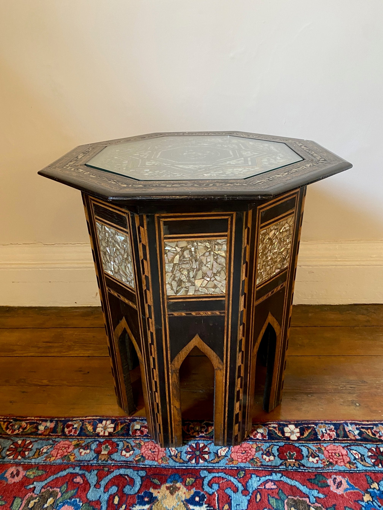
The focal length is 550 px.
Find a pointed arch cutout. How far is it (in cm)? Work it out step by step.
Position in the image: (270, 368)
Edge pixels: (248, 429), (272, 315)
Size in the image = sqrt((272 - 248)**2 + (429 - 315)**2) = 116 px
True size ~ 20.3 cm
Distance = focal length * true size / size in the image = 550 * 20.3 / 116 = 96.2 cm
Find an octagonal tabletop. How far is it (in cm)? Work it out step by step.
Position in the image: (194, 167)
Edge pixels: (39, 172), (350, 164)
Size in the image = sqrt((350 - 39)**2 + (172 - 164)**2) = 311 px
True size ~ 45.2 cm
Distance = focal length * true size / size in the image = 550 * 45.2 / 311 = 79.9 cm
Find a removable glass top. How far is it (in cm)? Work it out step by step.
Position in the image: (193, 157)
Edge pixels: (85, 164), (298, 156)
Size in the image = sqrt((298 - 85)**2 + (164 - 156)**2) = 213 px
True size ~ 32.9 cm
Distance = focal length * true size / size in the image = 550 * 32.9 / 213 = 85.0 cm
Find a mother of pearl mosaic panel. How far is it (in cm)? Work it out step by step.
Position in the image: (274, 249)
Edge pixels: (258, 284), (288, 216)
Size in the image = sqrt((288 - 258)**2 + (284 - 216)**2) = 74 px
True size ~ 11.2 cm
Distance = focal length * true size / size in the image = 550 * 11.2 / 74 = 83.2 cm
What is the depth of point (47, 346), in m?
1.20
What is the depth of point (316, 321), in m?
1.26
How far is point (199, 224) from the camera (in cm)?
73.9
